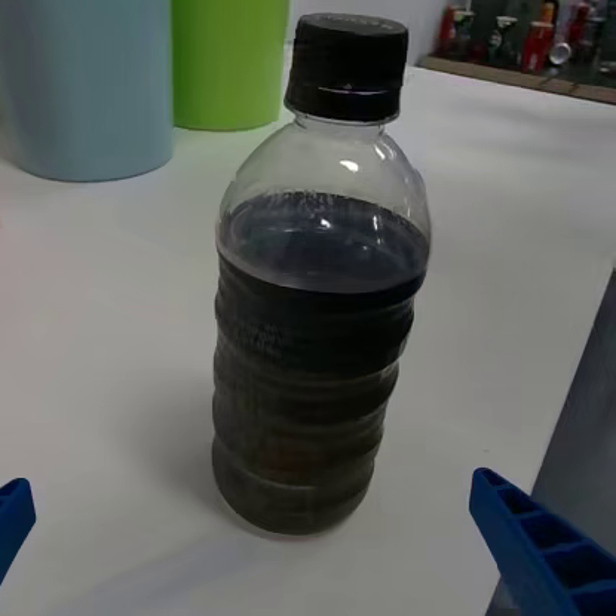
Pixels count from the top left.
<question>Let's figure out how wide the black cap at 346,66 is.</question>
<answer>3 centimetres or so.</answer>
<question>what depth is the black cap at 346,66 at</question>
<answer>15 centimetres from the camera.</answer>
